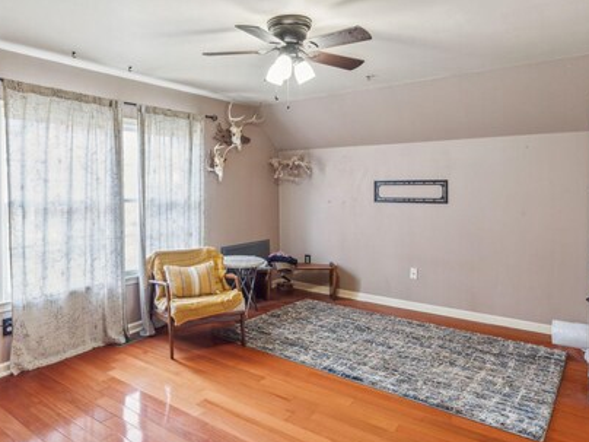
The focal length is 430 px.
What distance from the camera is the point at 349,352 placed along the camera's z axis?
3854mm

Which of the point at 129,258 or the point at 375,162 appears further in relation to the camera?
the point at 375,162

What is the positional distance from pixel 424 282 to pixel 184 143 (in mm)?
3168

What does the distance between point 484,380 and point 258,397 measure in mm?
1682

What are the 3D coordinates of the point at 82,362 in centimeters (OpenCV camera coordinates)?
(-175, 116, 340)

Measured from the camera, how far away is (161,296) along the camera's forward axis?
389 cm

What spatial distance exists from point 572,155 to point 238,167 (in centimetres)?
345

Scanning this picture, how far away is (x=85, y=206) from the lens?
3.48 m

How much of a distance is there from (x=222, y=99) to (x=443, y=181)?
106 inches

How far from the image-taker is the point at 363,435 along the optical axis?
264cm

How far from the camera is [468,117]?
4577 mm

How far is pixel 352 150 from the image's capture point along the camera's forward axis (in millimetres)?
5590

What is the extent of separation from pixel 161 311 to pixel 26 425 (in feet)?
4.62

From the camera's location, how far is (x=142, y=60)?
3.35 meters

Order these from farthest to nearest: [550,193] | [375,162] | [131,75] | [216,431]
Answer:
[375,162] → [550,193] → [131,75] → [216,431]

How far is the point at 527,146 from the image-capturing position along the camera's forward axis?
15.3ft

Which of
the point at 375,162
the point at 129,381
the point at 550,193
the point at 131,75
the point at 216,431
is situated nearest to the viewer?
the point at 216,431

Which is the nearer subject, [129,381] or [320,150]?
[129,381]

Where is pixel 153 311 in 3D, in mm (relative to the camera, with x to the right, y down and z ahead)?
(-1410, 892, 4159)

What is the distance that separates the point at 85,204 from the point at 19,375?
1407 mm

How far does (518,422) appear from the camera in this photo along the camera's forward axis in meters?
2.87

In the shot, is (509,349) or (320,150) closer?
(509,349)

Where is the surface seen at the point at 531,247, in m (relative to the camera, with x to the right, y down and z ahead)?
(2.34, 0.24, 4.72)
